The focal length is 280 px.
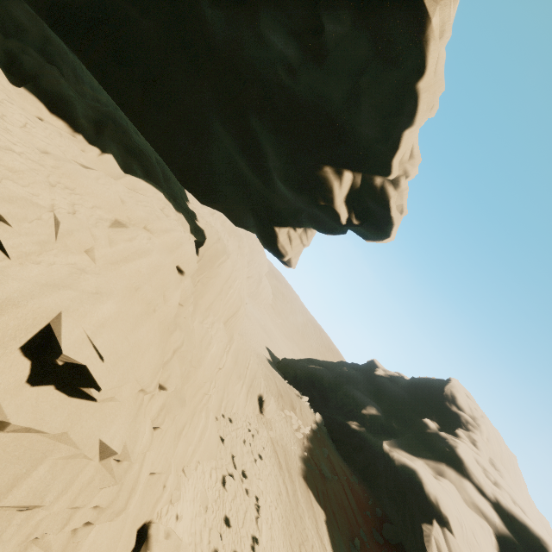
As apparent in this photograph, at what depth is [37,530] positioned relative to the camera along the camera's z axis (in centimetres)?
459

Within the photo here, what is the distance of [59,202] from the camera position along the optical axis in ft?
17.0

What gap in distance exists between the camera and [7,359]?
147 inches

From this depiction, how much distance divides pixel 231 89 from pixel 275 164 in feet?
8.49

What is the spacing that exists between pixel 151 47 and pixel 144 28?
1.34 ft

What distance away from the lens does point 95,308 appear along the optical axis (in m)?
4.57

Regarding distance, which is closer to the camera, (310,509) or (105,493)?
(105,493)

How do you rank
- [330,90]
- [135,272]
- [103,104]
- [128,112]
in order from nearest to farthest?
1. [135,272]
2. [330,90]
3. [128,112]
4. [103,104]

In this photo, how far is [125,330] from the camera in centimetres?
545

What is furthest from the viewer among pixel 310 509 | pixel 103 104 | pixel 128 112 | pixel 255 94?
pixel 310 509

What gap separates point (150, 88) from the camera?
889 centimetres

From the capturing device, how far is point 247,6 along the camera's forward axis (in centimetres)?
666

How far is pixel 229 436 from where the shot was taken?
17.0 meters

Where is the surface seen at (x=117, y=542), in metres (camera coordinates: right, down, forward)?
(-4.05, 6.80, 7.06)

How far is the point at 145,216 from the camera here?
7.65m

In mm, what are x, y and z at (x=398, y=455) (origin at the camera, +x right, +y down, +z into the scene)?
(11601, 17093, 26234)

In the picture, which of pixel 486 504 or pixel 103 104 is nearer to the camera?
pixel 103 104

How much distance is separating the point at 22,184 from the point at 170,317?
4789 millimetres

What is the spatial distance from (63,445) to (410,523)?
26213 mm

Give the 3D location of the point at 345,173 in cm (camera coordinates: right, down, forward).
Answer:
(226, -332, 898)

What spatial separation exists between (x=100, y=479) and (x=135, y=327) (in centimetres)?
274

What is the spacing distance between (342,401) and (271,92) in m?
37.2
